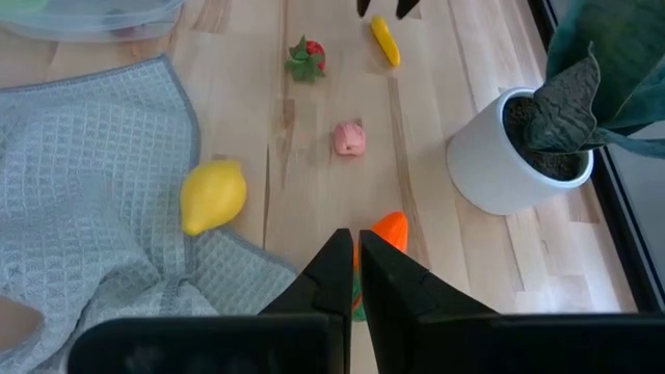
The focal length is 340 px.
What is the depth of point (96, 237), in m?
0.182
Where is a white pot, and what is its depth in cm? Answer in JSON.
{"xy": [500, 183], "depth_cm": 28.5}
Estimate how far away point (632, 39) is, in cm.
16.8
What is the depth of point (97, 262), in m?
0.172
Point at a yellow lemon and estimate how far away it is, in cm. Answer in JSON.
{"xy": [213, 192], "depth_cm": 22.2}
